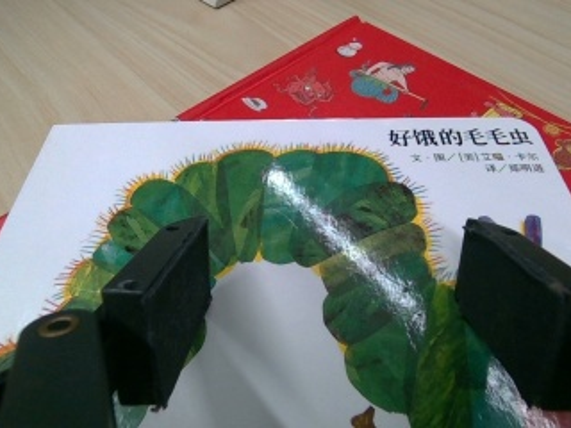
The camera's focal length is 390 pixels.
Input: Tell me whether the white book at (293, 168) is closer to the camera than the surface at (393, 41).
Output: yes
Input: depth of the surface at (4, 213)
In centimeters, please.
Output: around 15.8 centimeters
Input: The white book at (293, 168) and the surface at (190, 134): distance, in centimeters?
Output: around 4.1 centimeters
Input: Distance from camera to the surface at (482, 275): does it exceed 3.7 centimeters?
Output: yes
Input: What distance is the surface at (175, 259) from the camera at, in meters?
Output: around 0.068 meters
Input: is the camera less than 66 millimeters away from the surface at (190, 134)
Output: no
